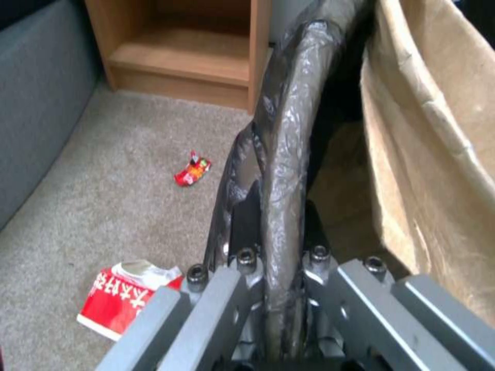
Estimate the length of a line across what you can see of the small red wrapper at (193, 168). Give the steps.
True span ≈ 7.2 cm
Edges: (181, 186), (202, 158)
Span in pixels = √((202 − 181)² + (186 − 158)²) = 35 px
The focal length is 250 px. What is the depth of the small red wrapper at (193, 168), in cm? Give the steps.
Distance = focal length × true span ÷ span in pixels = 250 × 7.2 ÷ 35 = 51.4 cm
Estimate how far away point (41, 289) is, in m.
0.38
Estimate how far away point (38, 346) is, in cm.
34.3
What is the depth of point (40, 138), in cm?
48.1
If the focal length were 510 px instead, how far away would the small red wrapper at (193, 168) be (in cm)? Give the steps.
Distance = focal length × true span ÷ span in pixels = 510 × 7.2 ÷ 35 = 104.9 cm
